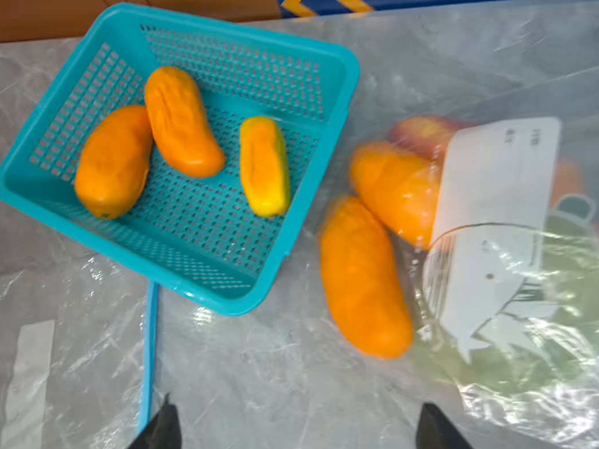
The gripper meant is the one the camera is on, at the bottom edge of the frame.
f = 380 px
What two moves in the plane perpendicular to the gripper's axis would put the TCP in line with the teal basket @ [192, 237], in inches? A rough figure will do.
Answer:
5 inches to the left, then 6 inches down.
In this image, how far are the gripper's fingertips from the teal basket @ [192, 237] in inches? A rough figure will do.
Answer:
Roughly 15 inches.
